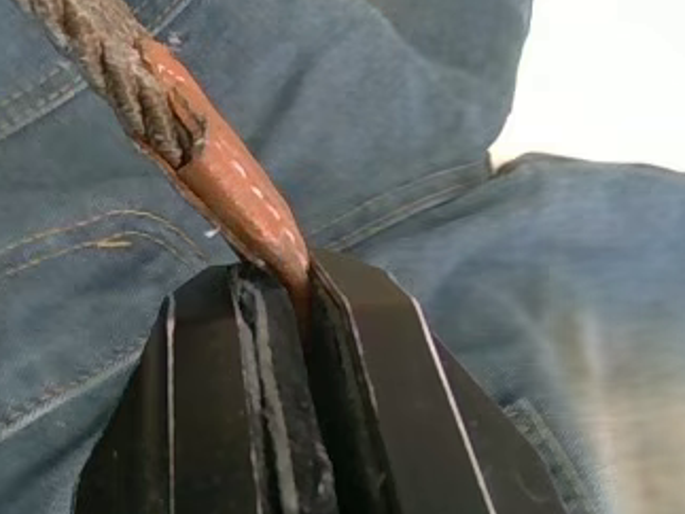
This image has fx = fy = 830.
The spot at pixel (334, 126) sits 28 centimetres from the camera.
The spot at pixel (374, 459) lies at roughly 6 centimetres from the camera.
The camera is separated from the spot at pixel (268, 283) by 8 centimetres.
From the lens, the spot at pixel (323, 338) is about 7 centimetres away.
Of the spot at pixel (79, 508) and the spot at pixel (329, 177), the one farther from the camera is the spot at pixel (329, 177).
Seen from the camera, the spot at pixel (535, 483) lies at a depth of 7 centimetres.
A straight line from the spot at pixel (79, 508) to the spot at pixel (329, 177) would be 22 centimetres long.
